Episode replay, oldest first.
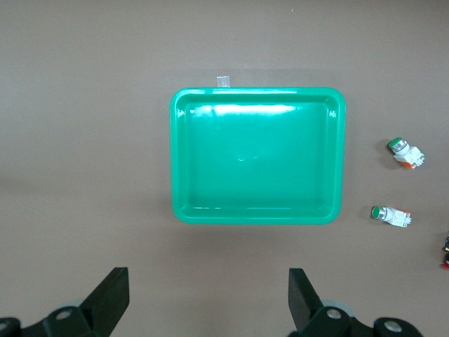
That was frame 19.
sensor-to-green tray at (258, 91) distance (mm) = 512
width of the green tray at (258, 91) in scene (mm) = 340
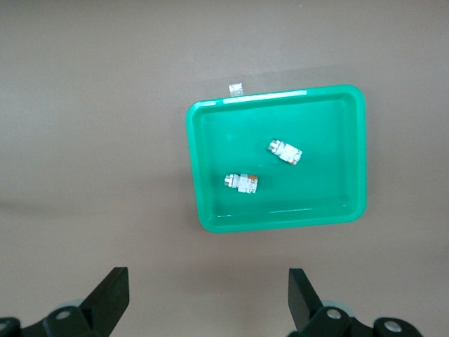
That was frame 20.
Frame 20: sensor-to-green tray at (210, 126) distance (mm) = 548
